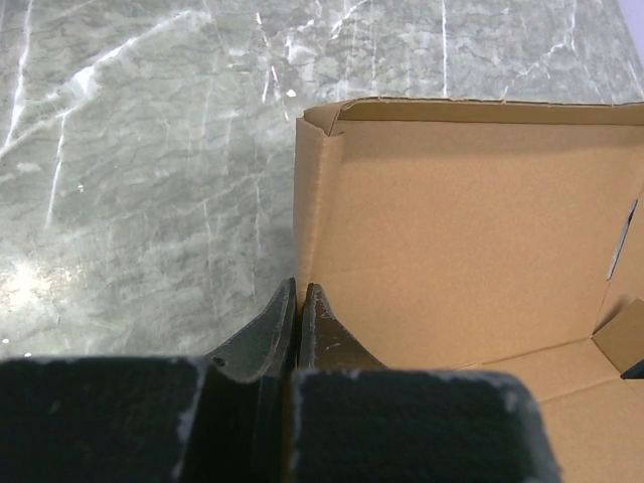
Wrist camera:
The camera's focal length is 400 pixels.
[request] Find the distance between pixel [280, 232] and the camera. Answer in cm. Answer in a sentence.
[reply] That's 24.0cm.
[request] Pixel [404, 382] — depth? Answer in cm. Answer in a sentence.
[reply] That's 3.3cm.
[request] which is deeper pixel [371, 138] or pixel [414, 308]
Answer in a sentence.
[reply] It would be pixel [414, 308].
